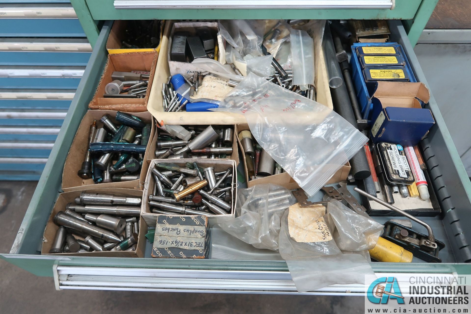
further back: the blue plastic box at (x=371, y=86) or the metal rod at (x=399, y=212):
The blue plastic box
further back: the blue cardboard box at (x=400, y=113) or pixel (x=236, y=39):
Pixel (x=236, y=39)
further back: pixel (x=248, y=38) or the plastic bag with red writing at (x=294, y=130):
Pixel (x=248, y=38)
